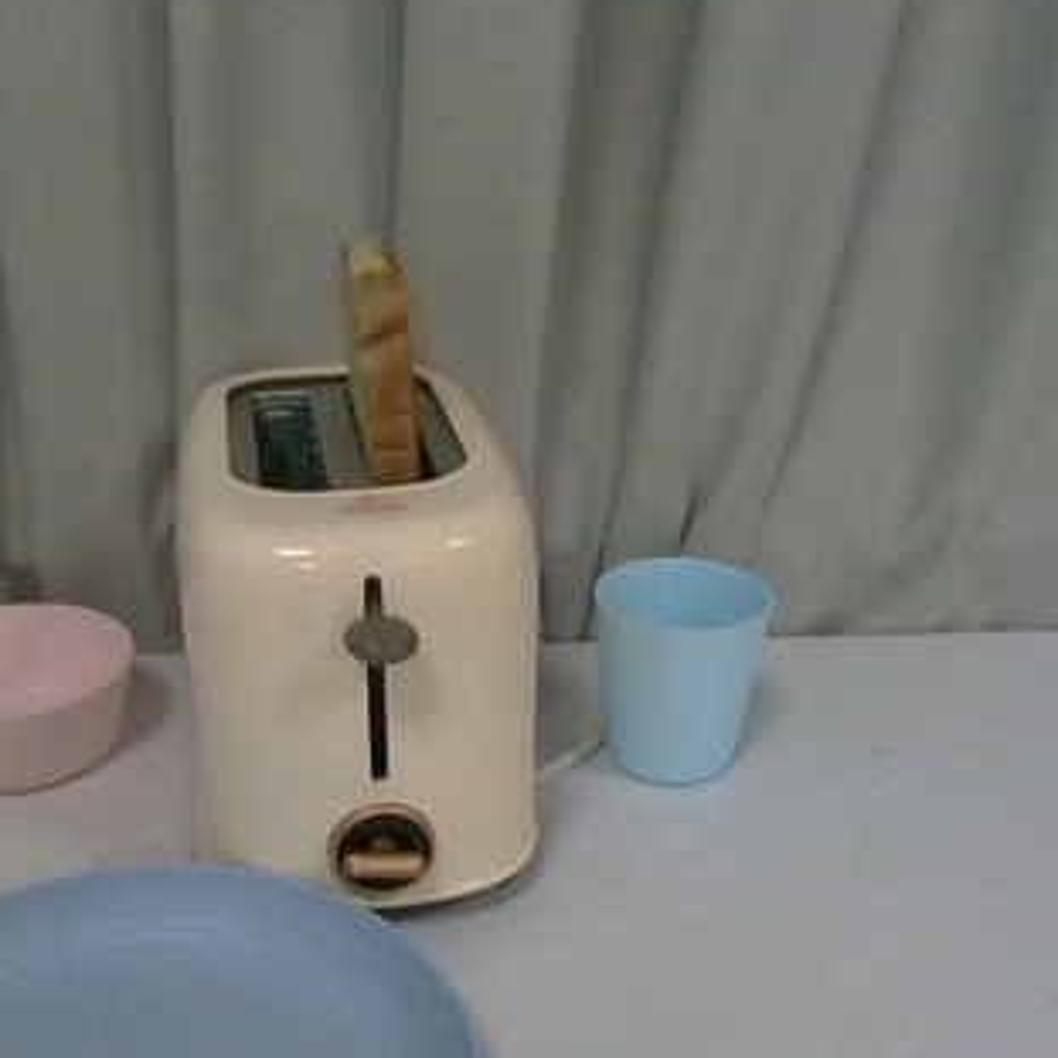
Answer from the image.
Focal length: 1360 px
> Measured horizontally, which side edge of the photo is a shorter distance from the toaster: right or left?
left
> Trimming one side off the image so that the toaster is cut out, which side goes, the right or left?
left
